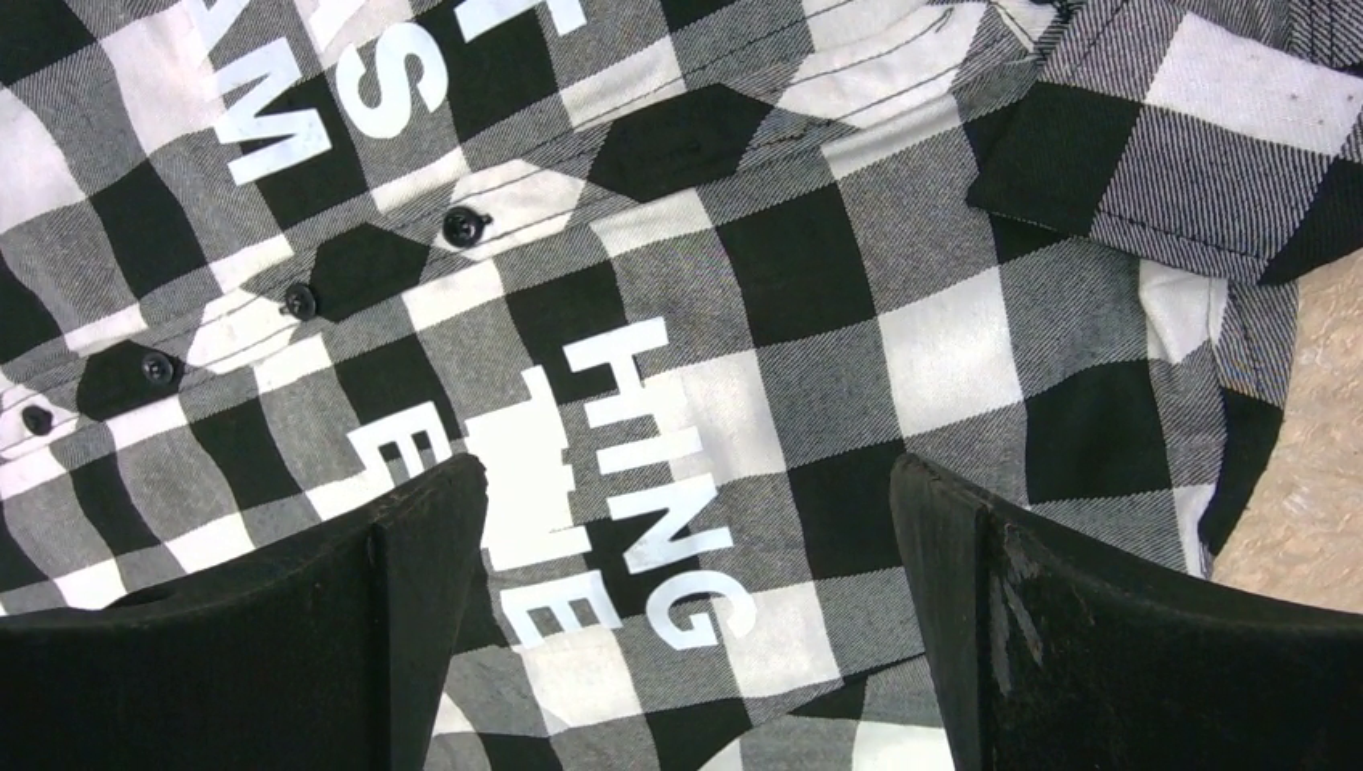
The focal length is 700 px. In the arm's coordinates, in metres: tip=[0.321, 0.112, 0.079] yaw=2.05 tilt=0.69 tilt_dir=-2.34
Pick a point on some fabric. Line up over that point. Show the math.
Fabric: pixel (740, 314)
Where the gripper would land: (741, 398)
Gap right in the image ≈ -0.001 m
Gap up in the image ≈ 0.024 m
Image right, in the arm's axes = (cos(yaw), sin(yaw)) = (cos(2.05), sin(2.05)) = (-0.461, 0.887)
Image up, in the arm's axes = (-sin(yaw), cos(yaw)) = (-0.887, -0.461)
Move = gap right × image right + gap up × image up = -0.001 × (-0.461, 0.887) + 0.024 × (-0.887, -0.461) = (-0.021, -0.012) m
New position = tip + move = (0.321, 0.112) + (-0.021, -0.012) = (0.300, 0.100) m
Distance to move = √((-0.021)² + (-0.012)²) = 0.024 m
Lined up before the move (within 0.02 m)? 0.024 ≥ 0.02, so no
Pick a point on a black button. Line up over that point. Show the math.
Black button: pixel (466, 224)
Where the gripper would land: (741, 398)
Gap right in the image ≈ -0.087 m
Gap up in the image ≈ 0.050 m
Image right, in the arm's axes = (cos(yaw), sin(yaw)) = (cos(2.05), sin(2.05)) = (-0.461, 0.887)
Image up, in the arm's axes = (-sin(yaw), cos(yaw)) = (-0.887, -0.461)
Move = gap right × image right + gap up × image up = -0.087 × (-0.461, 0.887) + 0.050 × (-0.887, -0.461) = (-0.004, -0.100) m
New position = tip + move = (0.321, 0.112) + (-0.004, -0.100) = (0.317, 0.012) m
Distance to move = √((-0.004)² + (-0.100)²) = 0.100 m
Lined up before the move (within 0.02 m)? 0.100 ≥ 0.02, so no
